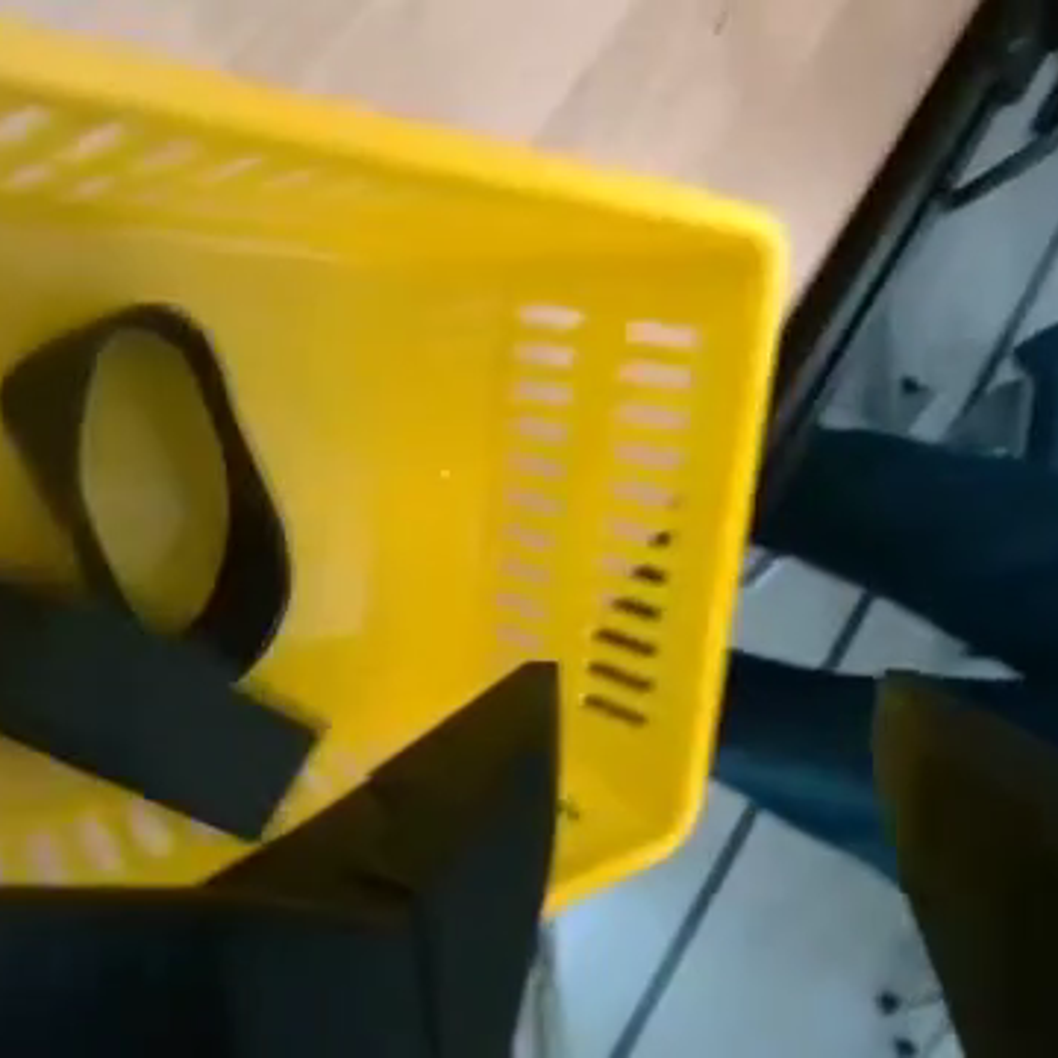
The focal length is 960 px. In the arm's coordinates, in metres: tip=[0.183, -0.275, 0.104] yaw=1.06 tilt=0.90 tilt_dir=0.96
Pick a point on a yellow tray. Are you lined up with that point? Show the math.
Yellow tray: pixel (486, 310)
Spot straight below the gripper: (274, 519)
Offset right in the image ≈ 0.047 m
Offset up in the image ≈ 0.029 m
Image right, in the arm's axes = (cos(yaw), sin(yaw)) = (cos(1.06), sin(1.06)) = (0.489, 0.872)
Image up, in the arm's axes = (-sin(yaw), cos(yaw)) = (-0.872, 0.489)
Move = offset right · image right + offset up · image up = 0.047 · (0.489, 0.872) + 0.029 · (-0.872, 0.489) = (-0.002, 0.055) m
Goal = tip + move = (0.183, -0.275) + (-0.002, 0.055) = (0.181, -0.220) m
Length of the move = √((-0.002)² + 0.055²) = 0.055 m
Lined up (within 0.02 m)? 0.055 ≥ 0.02, so no
